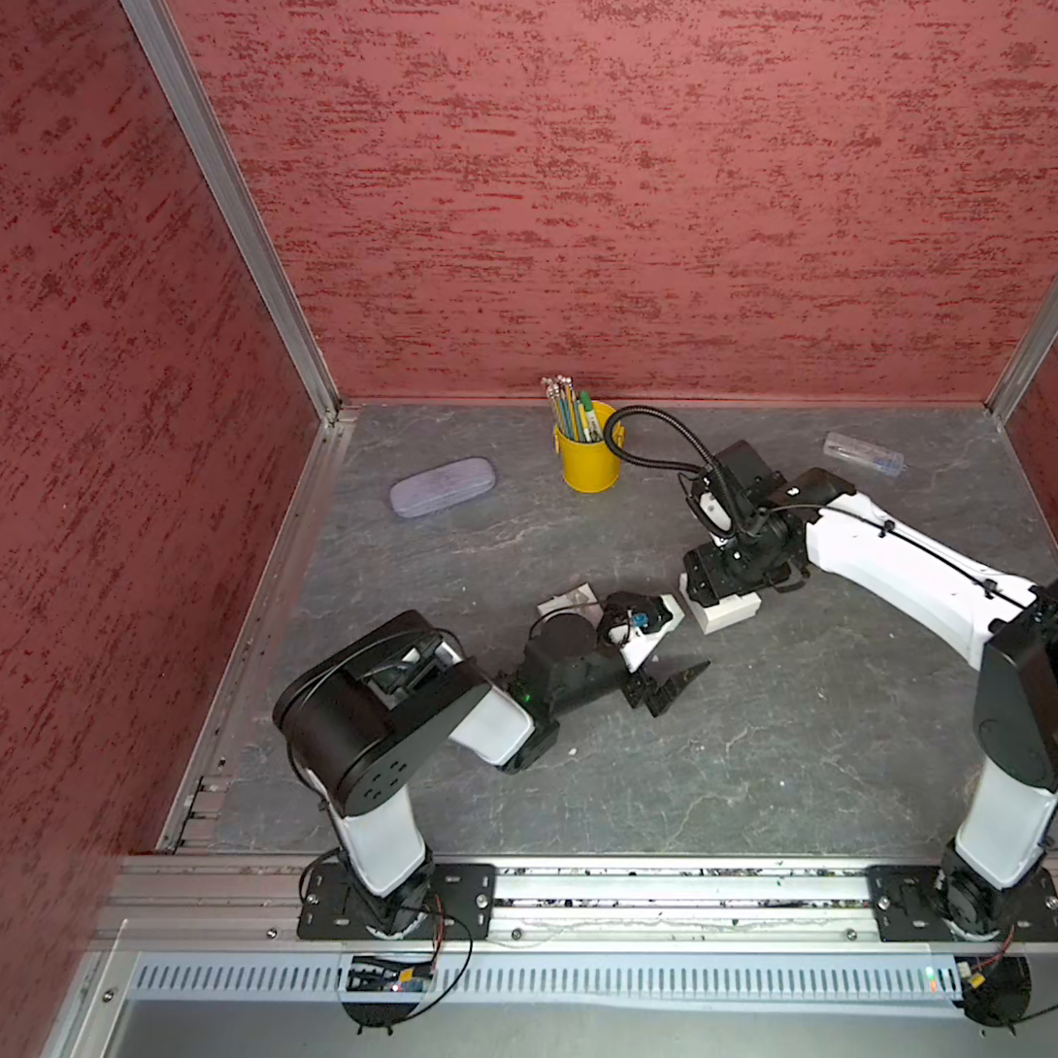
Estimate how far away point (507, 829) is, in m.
0.807
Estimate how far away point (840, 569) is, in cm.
61.4
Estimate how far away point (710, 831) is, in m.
0.809
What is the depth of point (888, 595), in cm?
57.7
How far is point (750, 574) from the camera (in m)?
0.762
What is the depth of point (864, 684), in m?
0.920
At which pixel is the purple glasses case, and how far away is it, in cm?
(440, 485), 107.4 cm
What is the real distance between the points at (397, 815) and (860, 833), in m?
0.527
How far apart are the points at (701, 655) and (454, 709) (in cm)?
49.7
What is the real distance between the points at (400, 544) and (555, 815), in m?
0.457
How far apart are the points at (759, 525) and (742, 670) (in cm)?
37.6
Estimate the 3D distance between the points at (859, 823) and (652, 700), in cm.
27.8
